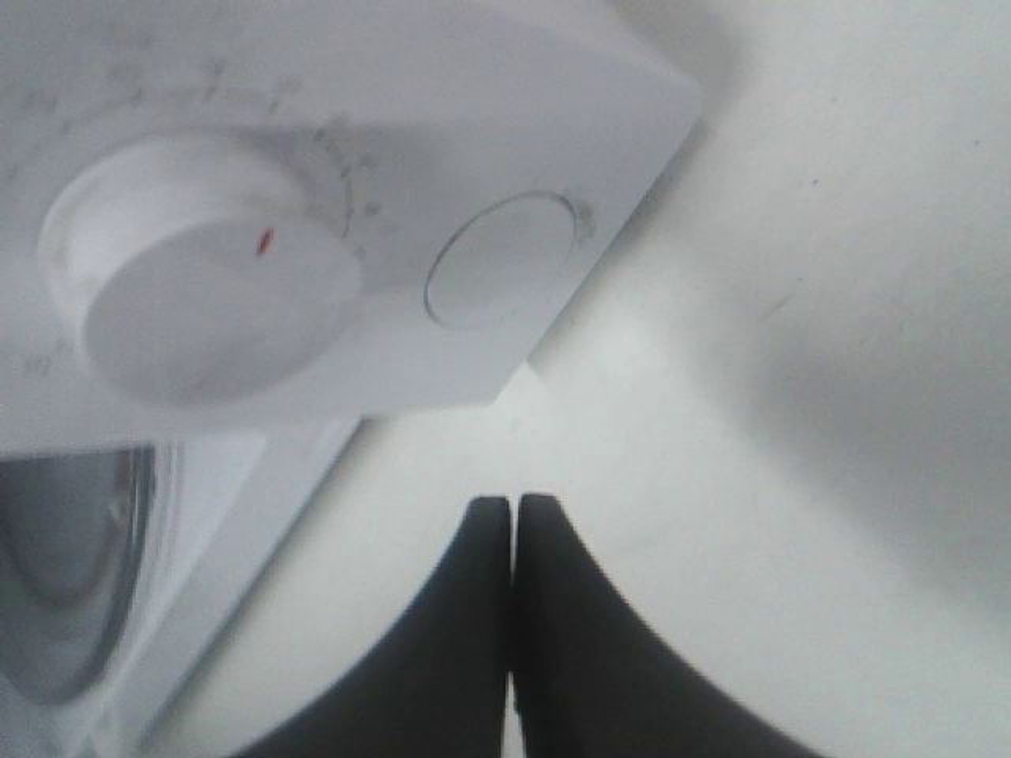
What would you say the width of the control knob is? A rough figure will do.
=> Around 0.03 m
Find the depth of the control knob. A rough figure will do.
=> Around 0.10 m
